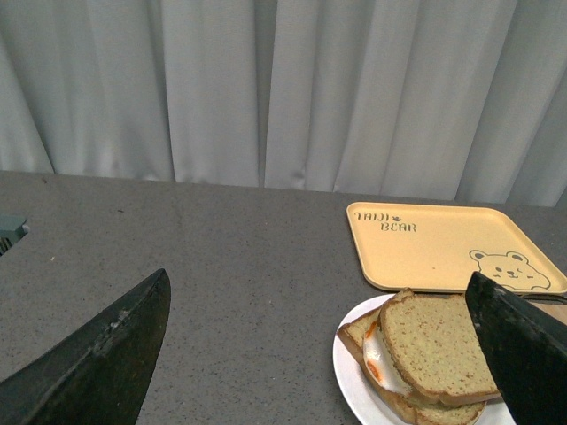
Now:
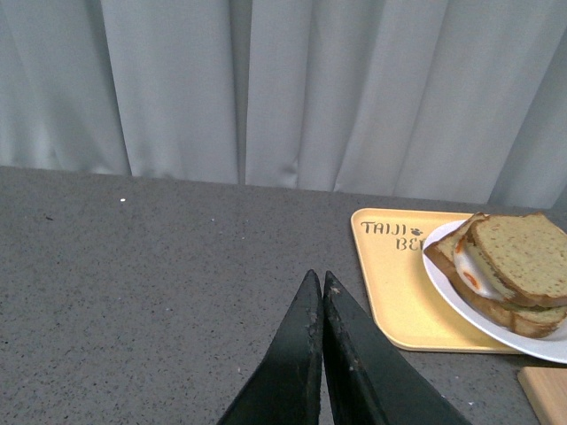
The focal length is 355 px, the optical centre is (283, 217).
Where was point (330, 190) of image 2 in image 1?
[330, 191]
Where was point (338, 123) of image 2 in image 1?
[335, 138]
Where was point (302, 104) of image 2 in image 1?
[308, 124]
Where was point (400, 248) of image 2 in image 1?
[383, 229]
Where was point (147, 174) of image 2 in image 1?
[187, 180]
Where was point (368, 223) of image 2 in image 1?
[359, 213]
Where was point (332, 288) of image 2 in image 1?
on the gripper
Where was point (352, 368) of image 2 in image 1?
on the gripper
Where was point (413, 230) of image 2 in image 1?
[394, 218]
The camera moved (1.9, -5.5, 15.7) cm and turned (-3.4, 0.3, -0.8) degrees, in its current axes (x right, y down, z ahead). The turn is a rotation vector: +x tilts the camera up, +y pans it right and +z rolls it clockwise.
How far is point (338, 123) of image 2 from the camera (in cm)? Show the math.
Same point in image 1: (335, 138)
Lens distortion: small
Without the rotation = (335, 138) rotated by (3.4, -0.3, 0.8) degrees = (335, 116)
Parallax in y = 116 − 123 = -7 px, too small to triangulate
Depth ≈ 50.5 cm
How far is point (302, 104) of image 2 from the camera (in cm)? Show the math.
Same point in image 1: (308, 124)
Lens distortion: small
Without the rotation = (308, 124) rotated by (3.4, -0.3, 0.8) degrees = (308, 101)
Parallax in x = 308 − 302 = 6 px, too small to triangulate
Depth ≈ 48.8 cm
